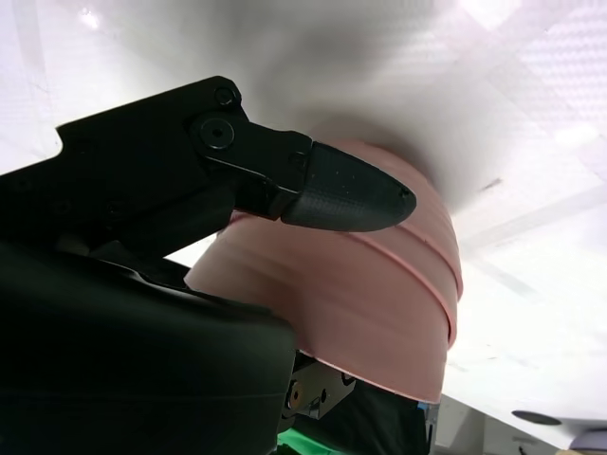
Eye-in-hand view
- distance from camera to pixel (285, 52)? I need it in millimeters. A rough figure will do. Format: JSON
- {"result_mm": 167}
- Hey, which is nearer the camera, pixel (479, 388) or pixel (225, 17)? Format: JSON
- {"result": "pixel (225, 17)"}
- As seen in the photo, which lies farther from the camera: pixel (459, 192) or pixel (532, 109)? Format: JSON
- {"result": "pixel (459, 192)"}
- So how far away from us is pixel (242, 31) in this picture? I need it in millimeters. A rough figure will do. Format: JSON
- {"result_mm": 164}
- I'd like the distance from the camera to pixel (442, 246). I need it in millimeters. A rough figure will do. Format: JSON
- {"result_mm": 149}
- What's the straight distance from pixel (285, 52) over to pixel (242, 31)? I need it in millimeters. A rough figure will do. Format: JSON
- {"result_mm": 21}
